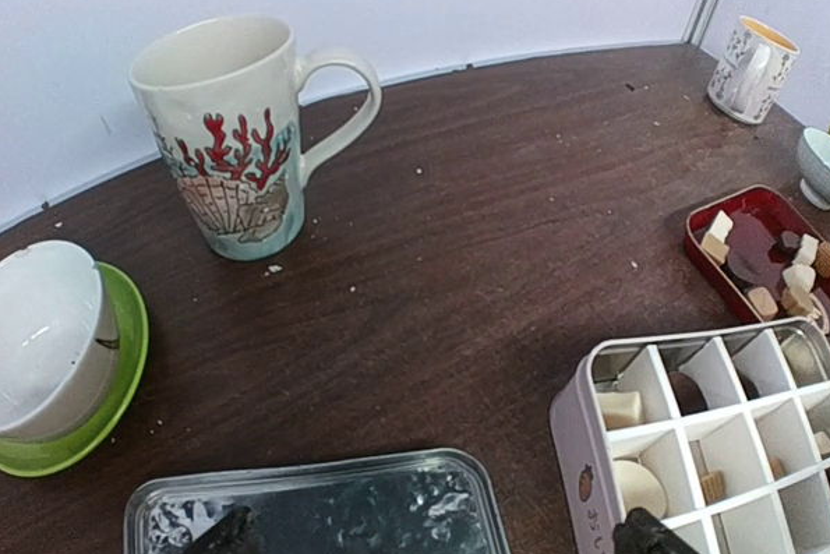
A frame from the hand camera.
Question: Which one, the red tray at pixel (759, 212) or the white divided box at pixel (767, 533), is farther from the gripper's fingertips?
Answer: red tray

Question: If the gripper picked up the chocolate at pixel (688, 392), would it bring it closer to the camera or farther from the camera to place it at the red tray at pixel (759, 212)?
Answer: farther

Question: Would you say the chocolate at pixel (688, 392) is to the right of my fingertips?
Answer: Yes.

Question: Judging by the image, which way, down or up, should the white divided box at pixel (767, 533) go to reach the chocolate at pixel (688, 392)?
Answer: up

